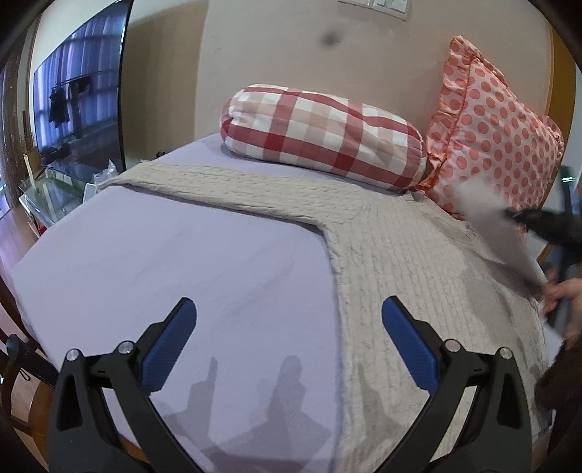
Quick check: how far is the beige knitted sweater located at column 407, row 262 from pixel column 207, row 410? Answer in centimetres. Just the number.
27.0
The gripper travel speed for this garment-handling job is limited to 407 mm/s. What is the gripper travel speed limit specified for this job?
The gripper travel speed limit is 407 mm/s.
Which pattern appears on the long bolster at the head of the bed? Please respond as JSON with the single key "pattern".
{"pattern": "checked"}
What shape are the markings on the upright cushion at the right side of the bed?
The markings are round.
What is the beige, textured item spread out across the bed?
It is a knitted sweater.
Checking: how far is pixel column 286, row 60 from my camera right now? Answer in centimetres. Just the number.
41.7
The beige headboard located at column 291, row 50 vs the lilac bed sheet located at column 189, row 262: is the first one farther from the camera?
Yep
